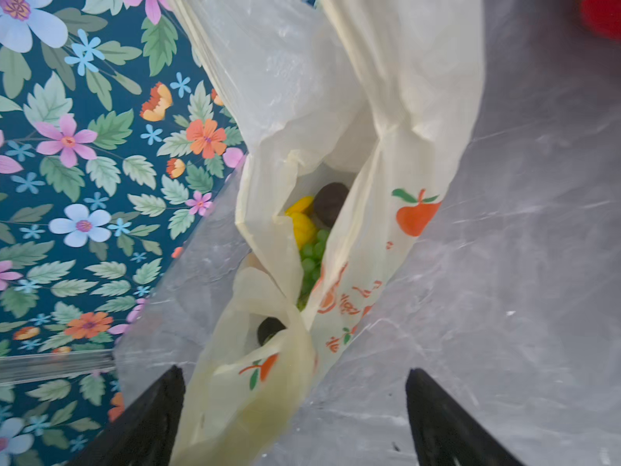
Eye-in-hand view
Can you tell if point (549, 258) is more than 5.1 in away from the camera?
yes
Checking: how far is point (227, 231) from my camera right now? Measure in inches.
20.4 in
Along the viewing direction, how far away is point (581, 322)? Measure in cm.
25.1 cm
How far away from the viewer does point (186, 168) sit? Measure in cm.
51.0 cm
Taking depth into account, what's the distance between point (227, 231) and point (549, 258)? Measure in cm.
47.8 cm
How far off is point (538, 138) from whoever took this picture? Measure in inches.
11.9 in
